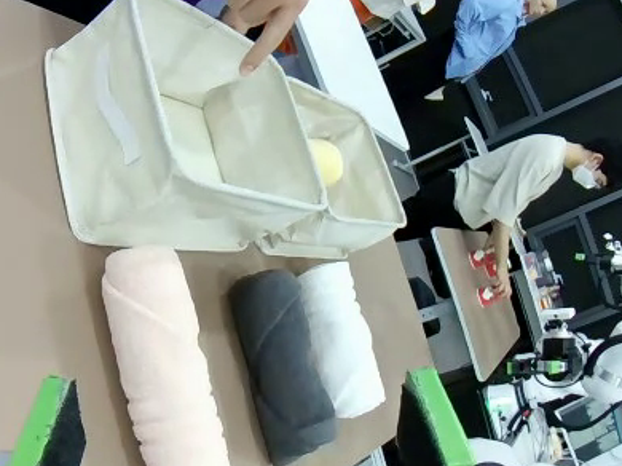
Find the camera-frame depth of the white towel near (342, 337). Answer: 73.9 centimetres
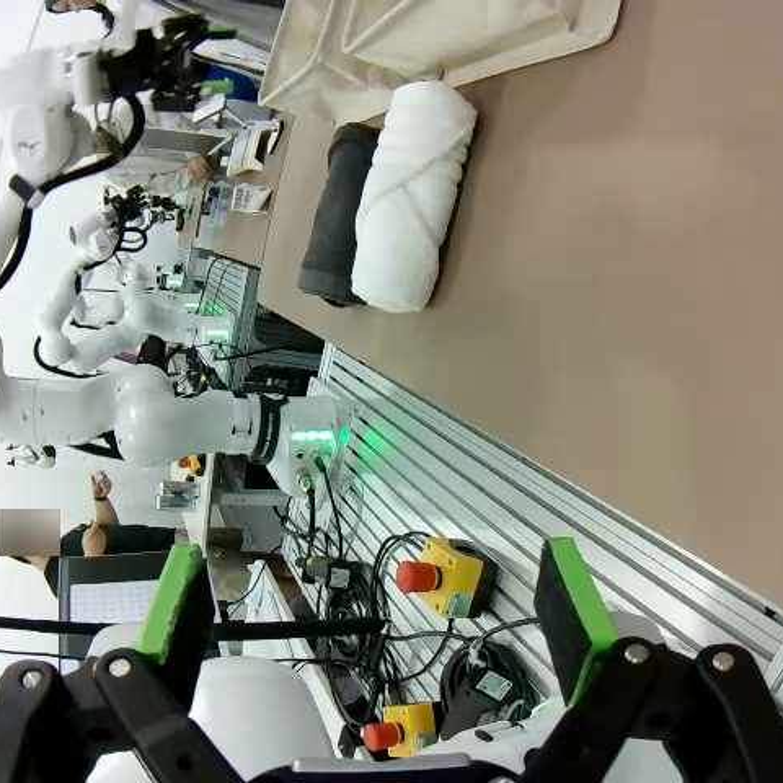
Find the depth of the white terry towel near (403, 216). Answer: 51.0 centimetres
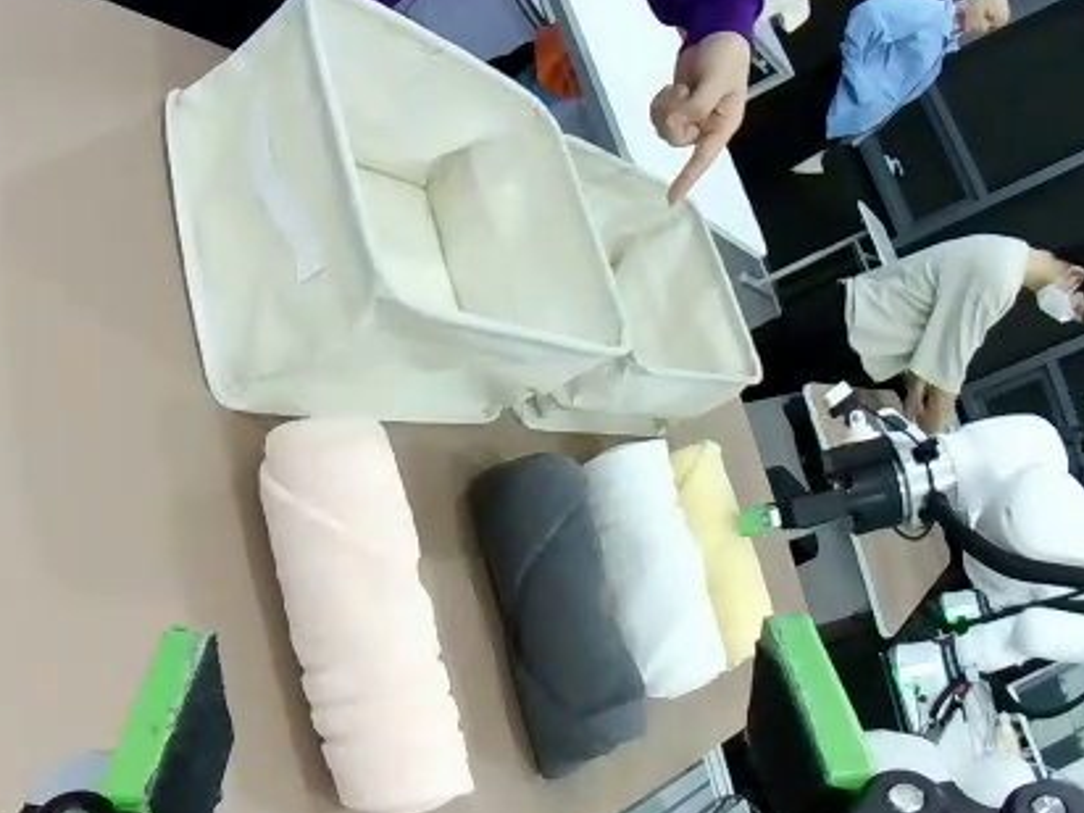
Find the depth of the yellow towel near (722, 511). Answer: 90.6 centimetres
